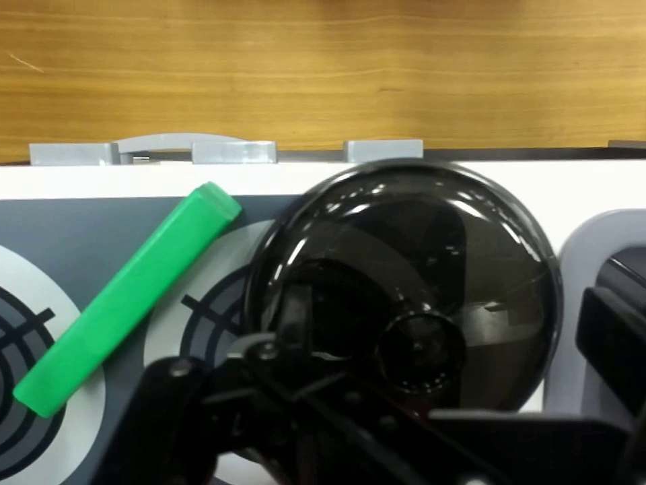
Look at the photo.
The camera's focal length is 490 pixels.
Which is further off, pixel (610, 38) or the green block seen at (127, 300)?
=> pixel (610, 38)
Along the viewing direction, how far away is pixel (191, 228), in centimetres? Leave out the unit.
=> 16.3
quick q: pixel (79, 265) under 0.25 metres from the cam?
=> yep
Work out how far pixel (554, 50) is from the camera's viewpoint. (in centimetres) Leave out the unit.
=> 66.6
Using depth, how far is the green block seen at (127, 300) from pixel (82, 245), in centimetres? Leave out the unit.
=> 3.2
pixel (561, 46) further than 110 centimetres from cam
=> nope
